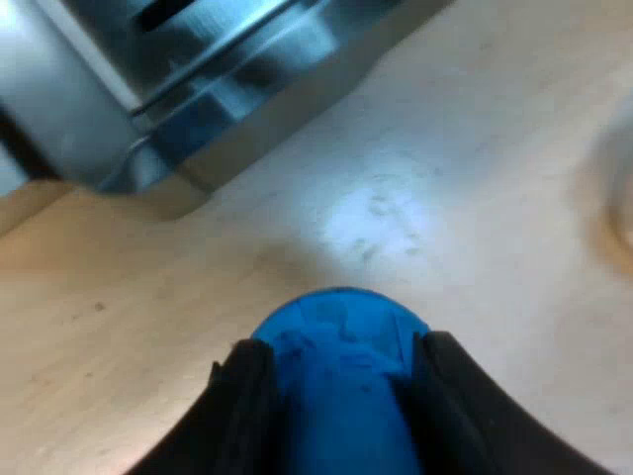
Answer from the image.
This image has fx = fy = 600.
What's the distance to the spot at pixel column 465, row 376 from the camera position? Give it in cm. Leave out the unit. 9.7
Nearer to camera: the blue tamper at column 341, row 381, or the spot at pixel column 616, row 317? blue tamper at column 341, row 381
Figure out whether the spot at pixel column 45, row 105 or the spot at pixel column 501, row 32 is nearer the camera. spot at pixel column 45, row 105
